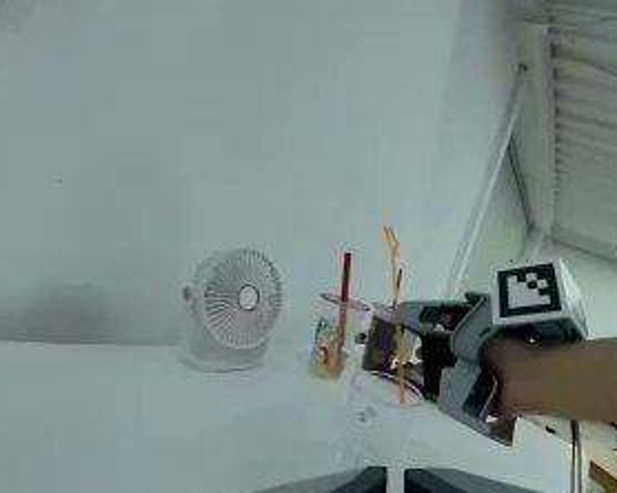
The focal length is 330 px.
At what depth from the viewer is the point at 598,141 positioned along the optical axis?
2.23 m

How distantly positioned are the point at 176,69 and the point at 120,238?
10.80 inches

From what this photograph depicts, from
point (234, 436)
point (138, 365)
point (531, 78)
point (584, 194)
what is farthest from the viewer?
point (584, 194)

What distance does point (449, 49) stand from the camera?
110.4 centimetres

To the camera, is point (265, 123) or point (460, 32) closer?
point (265, 123)

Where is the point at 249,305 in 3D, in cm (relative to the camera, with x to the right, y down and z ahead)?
(-9.0, 8.6, 50.8)

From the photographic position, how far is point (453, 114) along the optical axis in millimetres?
1270

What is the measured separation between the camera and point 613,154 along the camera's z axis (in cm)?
223.0

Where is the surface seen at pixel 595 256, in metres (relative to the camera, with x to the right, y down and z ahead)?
(4.039, -0.009, 3.658)

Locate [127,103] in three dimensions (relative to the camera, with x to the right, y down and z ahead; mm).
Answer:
(-274, -215, 491)

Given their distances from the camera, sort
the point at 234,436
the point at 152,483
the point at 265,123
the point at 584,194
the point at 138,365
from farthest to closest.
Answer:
the point at 584,194 > the point at 265,123 > the point at 138,365 > the point at 234,436 > the point at 152,483

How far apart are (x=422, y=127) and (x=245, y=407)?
106.2 centimetres

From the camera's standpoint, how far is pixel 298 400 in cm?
45.5

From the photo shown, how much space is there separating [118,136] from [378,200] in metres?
0.74

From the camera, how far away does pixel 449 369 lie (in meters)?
0.26

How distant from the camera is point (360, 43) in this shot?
0.79 m

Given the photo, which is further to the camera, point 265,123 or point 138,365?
point 265,123

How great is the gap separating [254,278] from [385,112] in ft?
2.23

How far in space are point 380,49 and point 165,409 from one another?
3.049 ft

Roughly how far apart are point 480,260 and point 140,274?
301.0 centimetres

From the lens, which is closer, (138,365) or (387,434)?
(387,434)

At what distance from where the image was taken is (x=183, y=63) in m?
0.53

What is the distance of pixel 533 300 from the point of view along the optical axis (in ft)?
0.74
